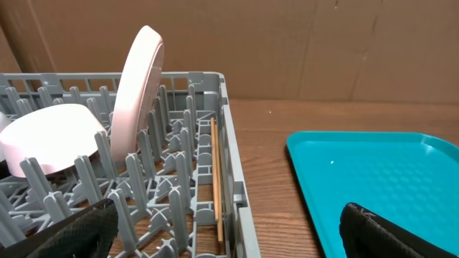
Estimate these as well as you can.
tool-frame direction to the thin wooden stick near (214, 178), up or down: down
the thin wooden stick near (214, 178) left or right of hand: left
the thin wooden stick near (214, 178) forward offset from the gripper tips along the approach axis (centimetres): 18.3
